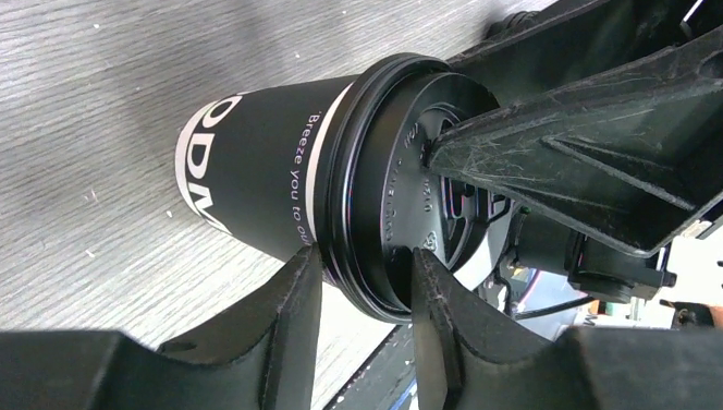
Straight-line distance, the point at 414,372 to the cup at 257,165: 9cm.
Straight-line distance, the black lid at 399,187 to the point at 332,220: 2cm.
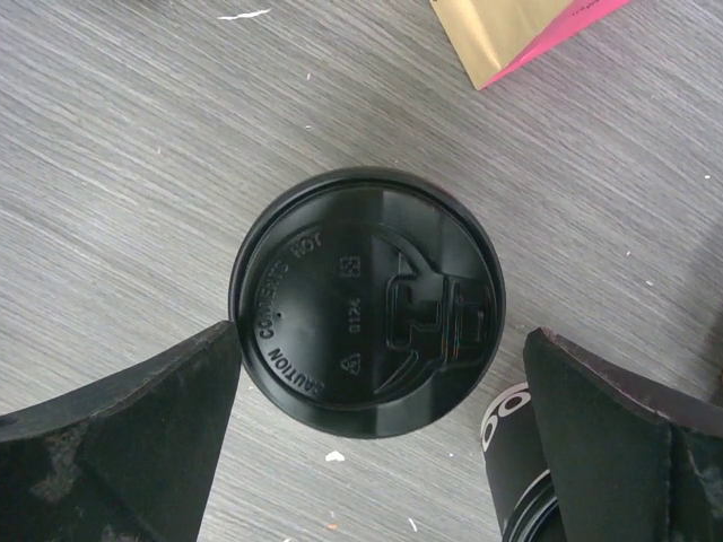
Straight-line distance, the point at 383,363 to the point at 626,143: 19cm.
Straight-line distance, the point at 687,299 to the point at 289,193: 24cm.
